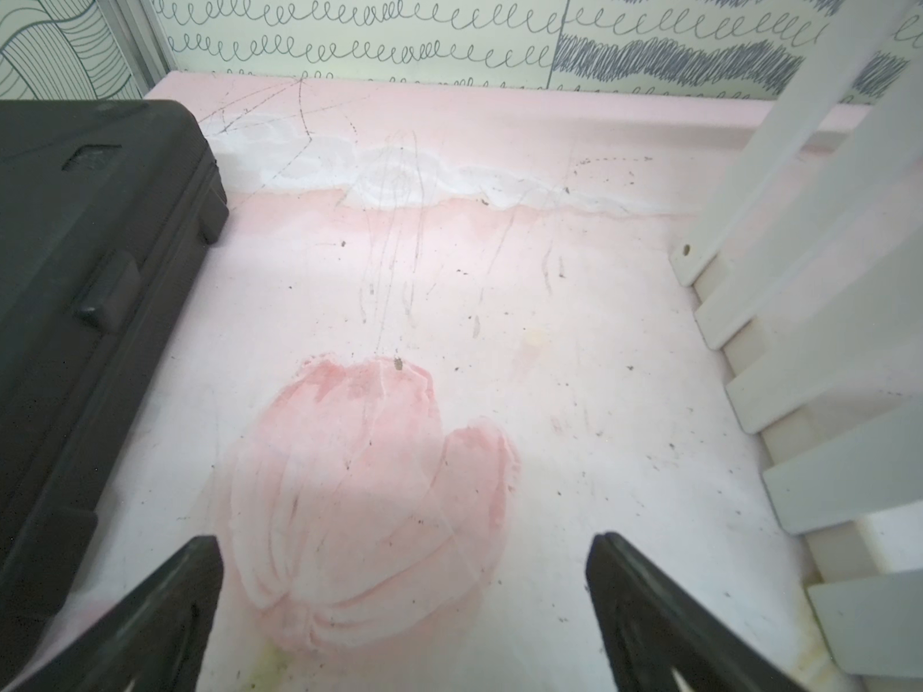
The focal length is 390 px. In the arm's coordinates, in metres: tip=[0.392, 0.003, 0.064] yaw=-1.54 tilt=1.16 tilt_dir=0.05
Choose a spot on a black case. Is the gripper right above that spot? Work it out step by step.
Black case: pixel (40, 217)
Spot straight below the gripper: (409, 592)
Error right in the picture ≈ -0.137 m
Error up in the picture ≈ 0.103 m
Picture right, in the arm's axes = (cos(yaw), sin(yaw)) = (cos(-1.54), sin(-1.54)) = (0.031, -1.000)
Picture up, in the arm's axes = (-sin(yaw), cos(yaw)) = (1.000, 0.031)
Move = error right * picture right + error up * picture up = -0.137 * (0.031, -1.000) + 0.103 * (1.000, 0.031) = (0.099, 0.140) m
New position = tip + move = (0.392, 0.003) + (0.099, 0.140) = (0.491, 0.143) m
Length of the move = sqrt(0.099^2 + 0.140^2) = 0.171 m
Lined up (within 0.02 m)? 0.171 >= 0.02, so no
